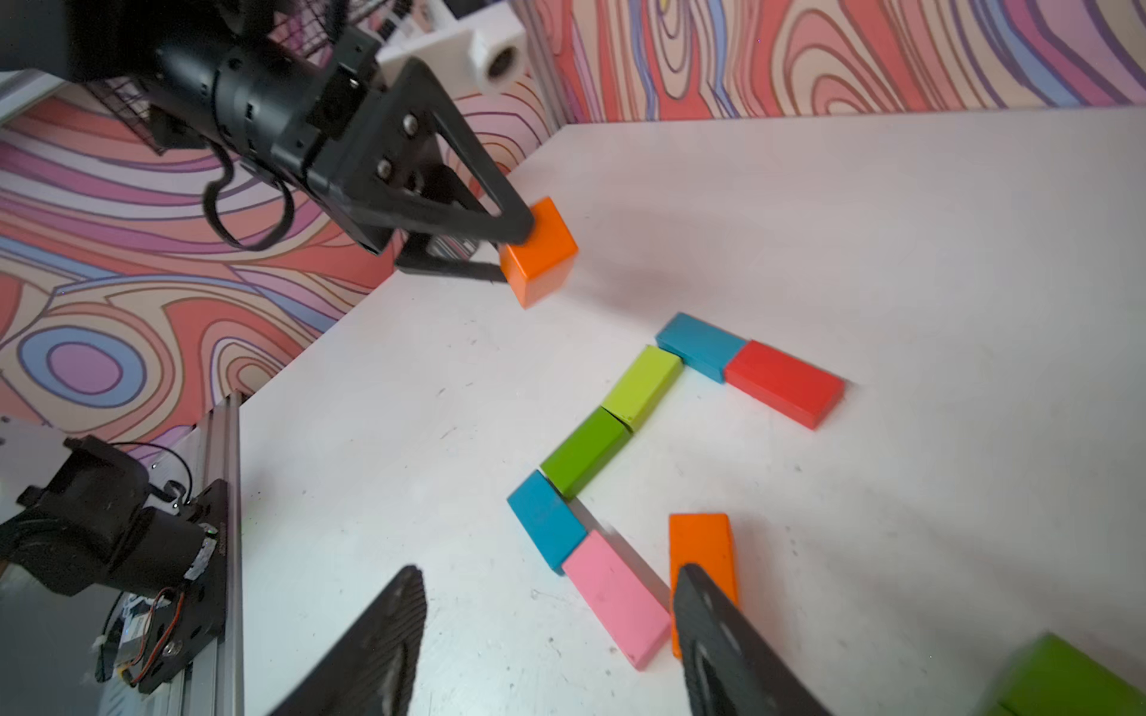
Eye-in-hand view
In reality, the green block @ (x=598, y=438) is 31 millimeters wide.
